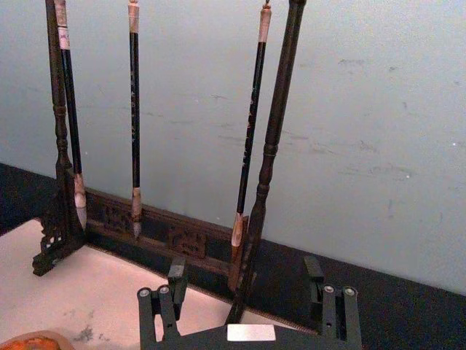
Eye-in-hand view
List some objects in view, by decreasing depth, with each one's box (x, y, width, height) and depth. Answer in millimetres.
- black calligraphy brush: [55, 0, 32, 230]; 347 mm
- wooden brush stand: [33, 0, 273, 323]; 321 mm
- black calligraphy brush: [232, 0, 40, 258]; 216 mm

